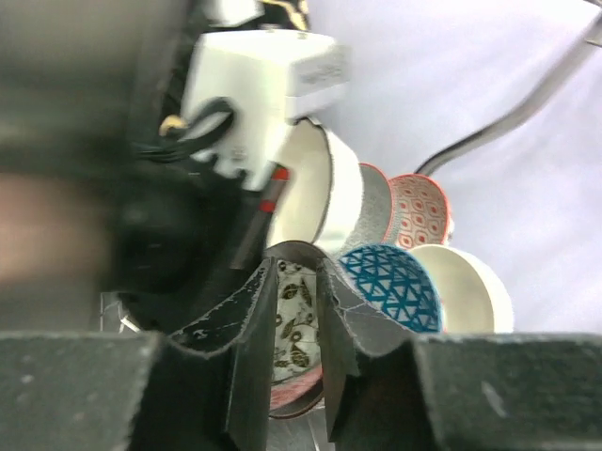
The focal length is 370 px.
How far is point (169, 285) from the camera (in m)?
0.146
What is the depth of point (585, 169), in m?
0.393
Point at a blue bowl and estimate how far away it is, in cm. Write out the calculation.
Location: (388, 276)
Edge pixels: (358, 247), (440, 329)
Span in pixels = sqrt((440 - 358)^2 + (329 - 247)^2) = 116 px
Actual span: about 8.7 cm
Depth = focal length * actual span / span in pixels = 370 * 8.7 / 116 = 27.7 cm
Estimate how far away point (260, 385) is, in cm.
8.8
